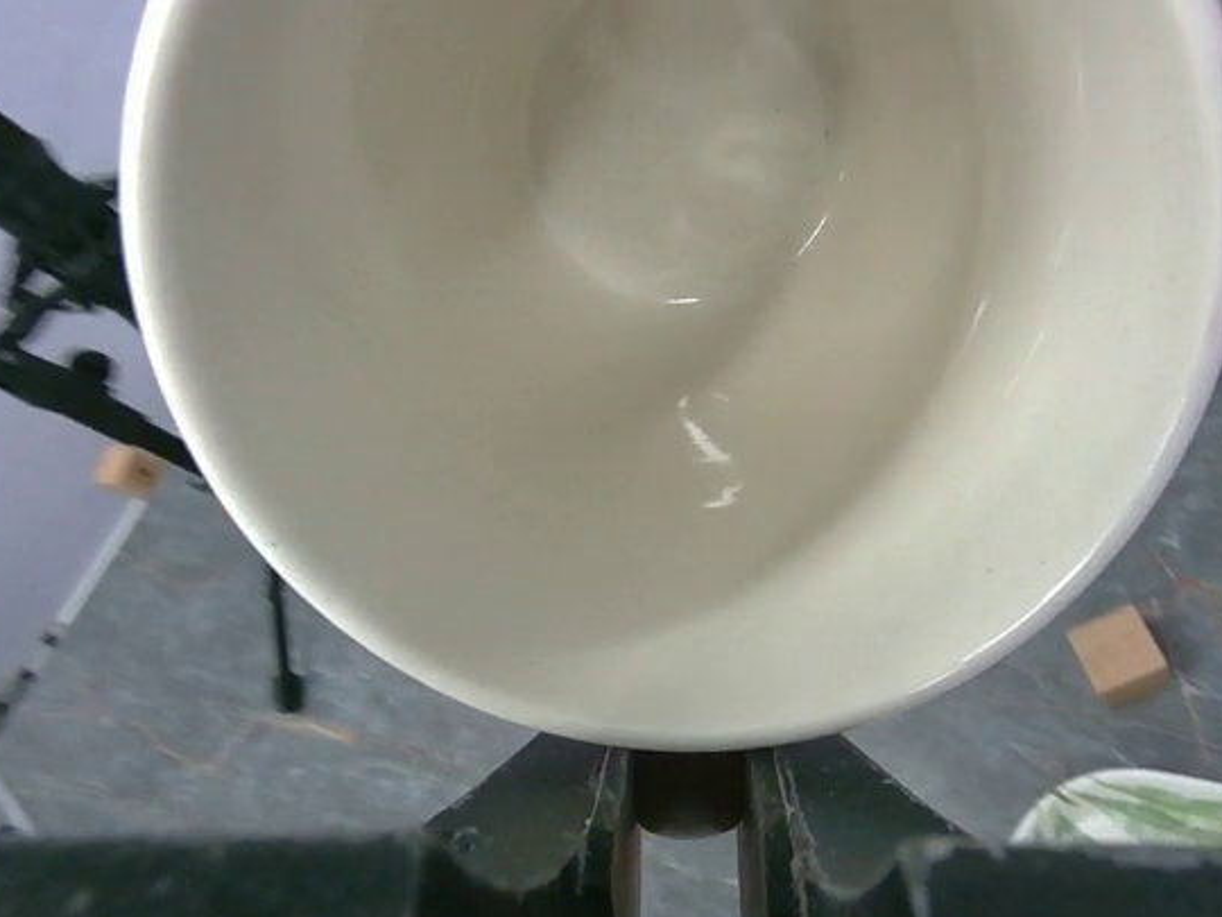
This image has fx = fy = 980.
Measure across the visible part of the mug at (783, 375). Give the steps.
Actual size ~ 8.5 cm
Opposite edges: (157, 375), (1214, 375)
Size in pixels = 1214 - 157 = 1057 px
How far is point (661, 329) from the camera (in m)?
0.128
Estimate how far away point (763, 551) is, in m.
0.108
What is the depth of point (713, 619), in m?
0.101
